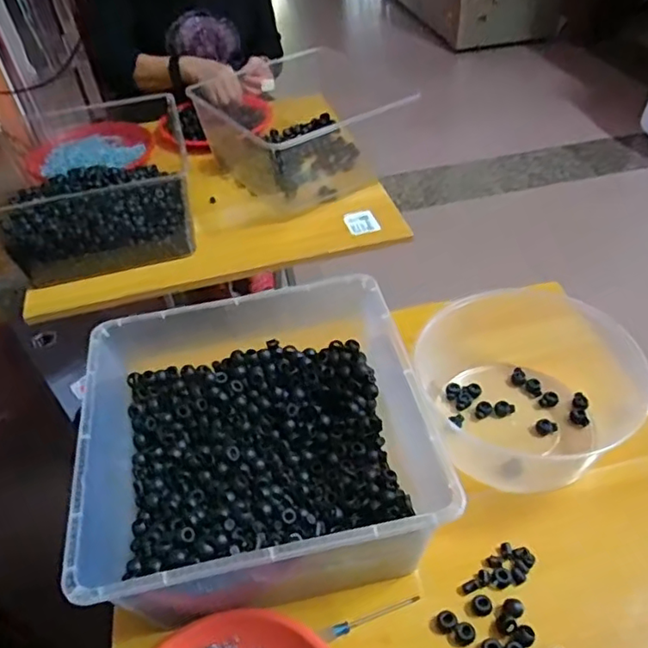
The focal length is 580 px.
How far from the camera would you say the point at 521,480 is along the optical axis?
56.7 centimetres

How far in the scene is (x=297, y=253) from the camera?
3.066ft

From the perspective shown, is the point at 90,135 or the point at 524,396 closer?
the point at 524,396

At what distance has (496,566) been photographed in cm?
51.4

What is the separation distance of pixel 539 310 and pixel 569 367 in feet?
0.24

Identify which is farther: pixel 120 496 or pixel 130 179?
pixel 130 179

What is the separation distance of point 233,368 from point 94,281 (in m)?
0.37

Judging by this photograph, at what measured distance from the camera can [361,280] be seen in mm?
623

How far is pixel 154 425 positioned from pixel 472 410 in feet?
1.15

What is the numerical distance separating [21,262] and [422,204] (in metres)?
1.22

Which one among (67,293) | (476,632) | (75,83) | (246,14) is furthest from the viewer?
(75,83)

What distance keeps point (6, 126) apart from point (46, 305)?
33.25 inches

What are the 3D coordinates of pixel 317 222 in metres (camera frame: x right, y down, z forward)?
(-0.008, -0.157, 0.936)

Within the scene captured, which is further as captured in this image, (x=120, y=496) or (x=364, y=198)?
(x=364, y=198)

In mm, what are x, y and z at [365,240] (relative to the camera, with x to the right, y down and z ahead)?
(67, -130, 937)

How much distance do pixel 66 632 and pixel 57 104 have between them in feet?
6.67

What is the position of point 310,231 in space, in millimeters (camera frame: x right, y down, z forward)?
(-21, -143, 932)

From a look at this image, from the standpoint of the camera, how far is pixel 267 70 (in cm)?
124.2

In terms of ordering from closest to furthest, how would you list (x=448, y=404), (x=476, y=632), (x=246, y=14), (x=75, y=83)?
(x=476, y=632), (x=448, y=404), (x=246, y=14), (x=75, y=83)

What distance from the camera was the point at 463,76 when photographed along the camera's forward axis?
2529 mm

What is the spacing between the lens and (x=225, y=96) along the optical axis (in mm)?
1199

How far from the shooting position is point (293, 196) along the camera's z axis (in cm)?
100.1

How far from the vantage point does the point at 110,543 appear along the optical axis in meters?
0.49
